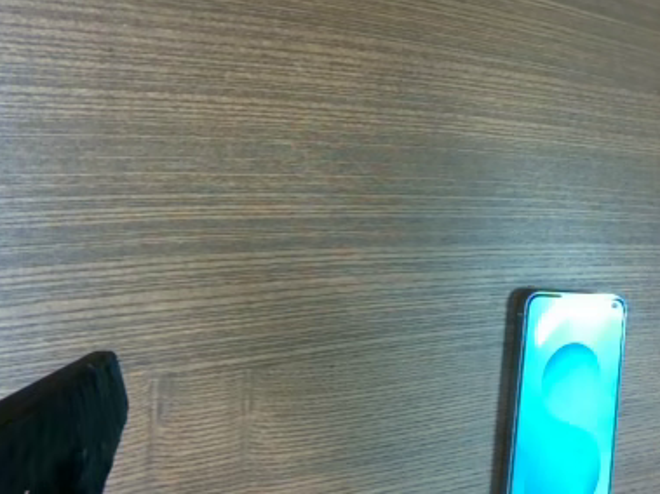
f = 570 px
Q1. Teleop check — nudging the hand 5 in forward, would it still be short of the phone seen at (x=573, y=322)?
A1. Yes.

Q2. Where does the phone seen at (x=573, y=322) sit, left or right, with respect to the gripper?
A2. Right.

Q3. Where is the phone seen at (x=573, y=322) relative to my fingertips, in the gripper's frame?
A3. Right 3.7 in, down 5.1 in and forward 6.7 in.

